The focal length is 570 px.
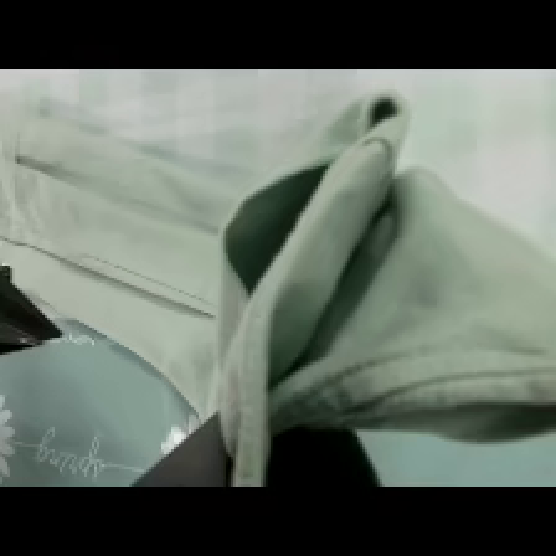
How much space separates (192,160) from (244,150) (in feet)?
0.166

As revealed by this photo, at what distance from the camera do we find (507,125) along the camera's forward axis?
0.338 meters

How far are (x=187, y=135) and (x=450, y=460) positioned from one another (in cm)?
31.7

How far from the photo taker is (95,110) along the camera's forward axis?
1.725 feet

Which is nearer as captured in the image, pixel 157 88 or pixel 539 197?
pixel 539 197

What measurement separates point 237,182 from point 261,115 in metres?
0.053

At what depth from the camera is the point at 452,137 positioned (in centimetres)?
35.4

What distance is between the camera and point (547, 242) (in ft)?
1.078

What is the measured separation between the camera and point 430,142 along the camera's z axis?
1.186 ft

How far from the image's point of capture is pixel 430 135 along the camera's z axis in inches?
14.23

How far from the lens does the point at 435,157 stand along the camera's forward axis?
360mm

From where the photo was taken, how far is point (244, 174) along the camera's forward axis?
439 millimetres

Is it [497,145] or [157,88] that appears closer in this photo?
[497,145]

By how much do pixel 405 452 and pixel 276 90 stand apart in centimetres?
27.4

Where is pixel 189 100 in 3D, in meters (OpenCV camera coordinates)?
(-0.042, -0.172, 0.467)

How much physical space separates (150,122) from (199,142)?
0.058 m

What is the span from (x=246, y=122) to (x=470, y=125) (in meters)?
0.164

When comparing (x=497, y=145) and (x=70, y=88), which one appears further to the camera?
(x=70, y=88)

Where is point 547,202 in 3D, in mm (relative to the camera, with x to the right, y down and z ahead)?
(175, -62, 328)

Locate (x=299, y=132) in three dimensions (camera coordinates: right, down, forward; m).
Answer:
(0.042, -0.128, 0.412)

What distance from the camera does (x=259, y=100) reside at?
43.0cm
